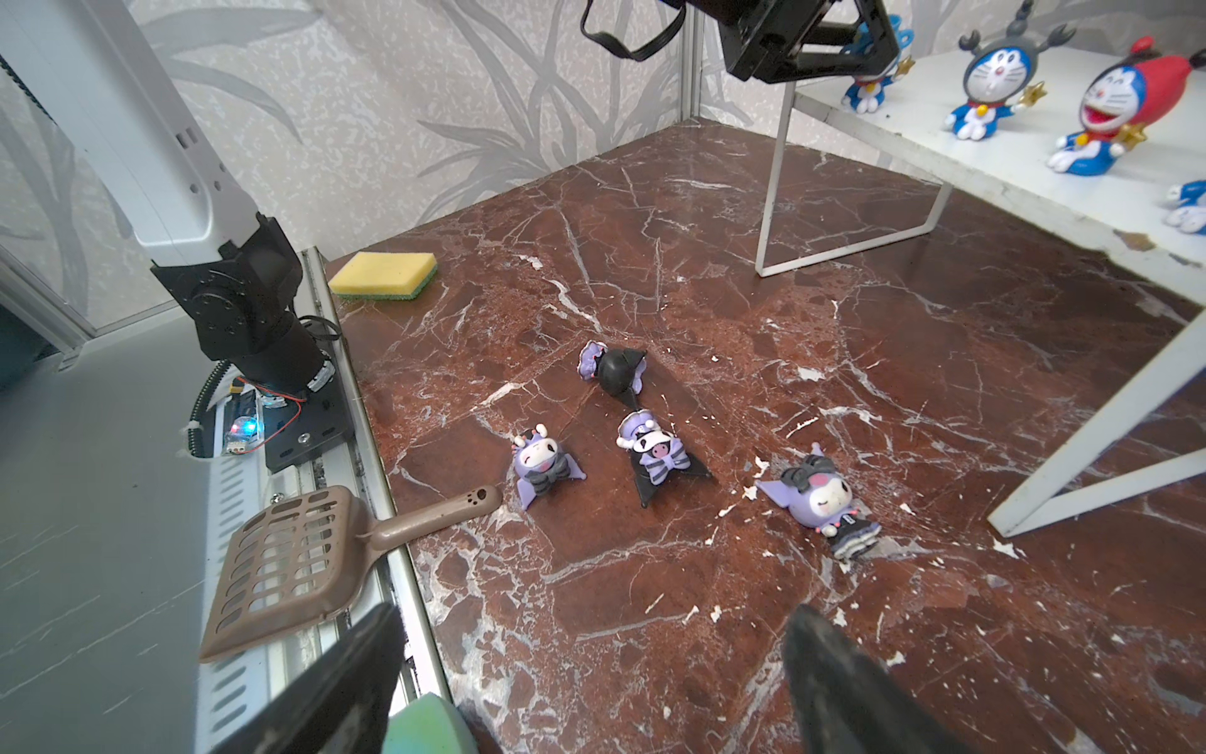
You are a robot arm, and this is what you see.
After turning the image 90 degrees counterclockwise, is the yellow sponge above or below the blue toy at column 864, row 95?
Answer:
Below
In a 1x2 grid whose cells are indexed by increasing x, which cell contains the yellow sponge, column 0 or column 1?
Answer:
Column 0
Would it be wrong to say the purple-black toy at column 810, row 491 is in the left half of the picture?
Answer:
Yes
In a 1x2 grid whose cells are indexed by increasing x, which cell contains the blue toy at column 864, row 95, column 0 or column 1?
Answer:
Column 1
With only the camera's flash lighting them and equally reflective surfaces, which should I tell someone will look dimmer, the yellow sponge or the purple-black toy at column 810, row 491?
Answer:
The yellow sponge
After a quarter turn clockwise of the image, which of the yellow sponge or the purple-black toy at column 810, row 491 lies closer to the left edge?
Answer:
The purple-black toy
